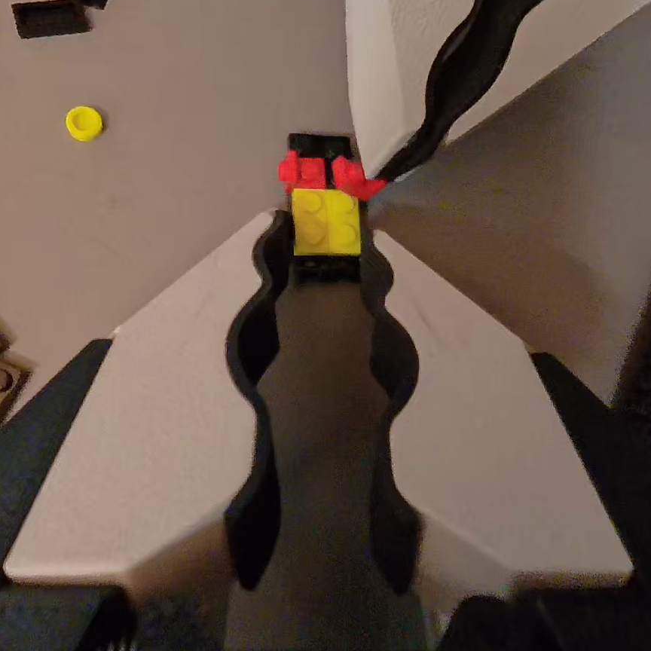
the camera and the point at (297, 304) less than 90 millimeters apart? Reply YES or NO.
NO
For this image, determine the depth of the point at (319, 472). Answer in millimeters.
146 millimeters
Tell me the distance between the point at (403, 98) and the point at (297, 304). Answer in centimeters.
5.8 centimeters
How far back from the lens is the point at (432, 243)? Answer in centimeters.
16.2 centimeters
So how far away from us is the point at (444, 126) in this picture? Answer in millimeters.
122 millimeters
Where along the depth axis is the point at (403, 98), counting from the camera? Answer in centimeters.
11.4 centimeters
